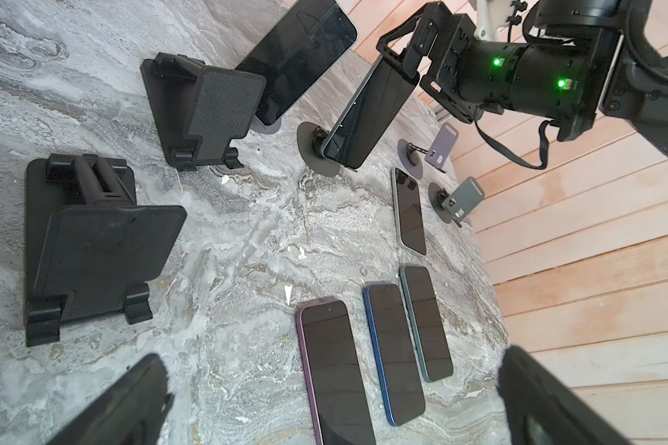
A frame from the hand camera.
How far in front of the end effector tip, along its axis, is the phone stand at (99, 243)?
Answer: 3.9 inches
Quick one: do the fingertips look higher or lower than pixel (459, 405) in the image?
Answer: higher
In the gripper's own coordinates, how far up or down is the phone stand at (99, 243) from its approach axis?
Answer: down 1.3 inches
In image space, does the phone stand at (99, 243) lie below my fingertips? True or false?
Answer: false
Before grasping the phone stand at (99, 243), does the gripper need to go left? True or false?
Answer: true
